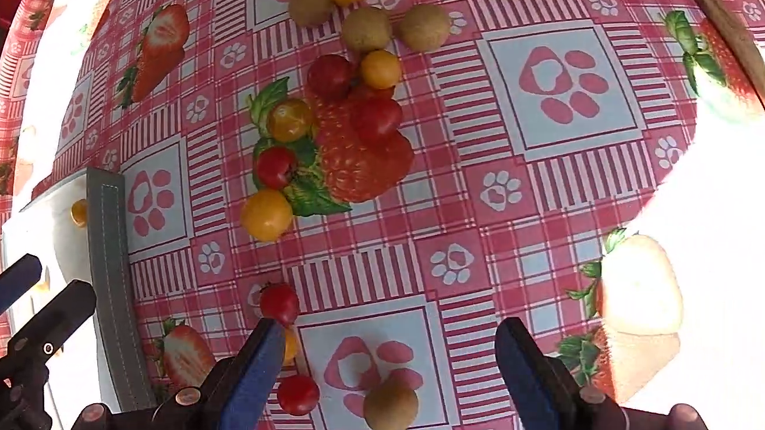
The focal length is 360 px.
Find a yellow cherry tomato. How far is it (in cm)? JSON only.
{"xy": [266, 216], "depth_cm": 16.0}
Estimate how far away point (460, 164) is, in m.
0.16
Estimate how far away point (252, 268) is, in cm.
17.9
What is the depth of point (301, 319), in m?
0.17
